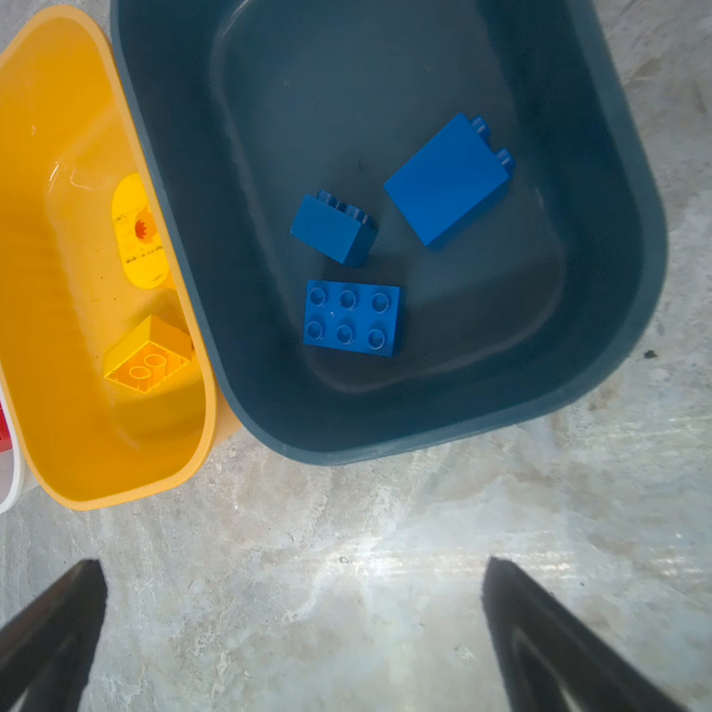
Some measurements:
(1) Would a gripper entering from the left border of the photo reach the yellow tub at pixel (x=43, y=142) sooner than one entering from the right border?
Solution: yes
(2) If I poke the yellow tub at pixel (x=43, y=142) on its right side, will it slide toward the centre of the photo?
Solution: no
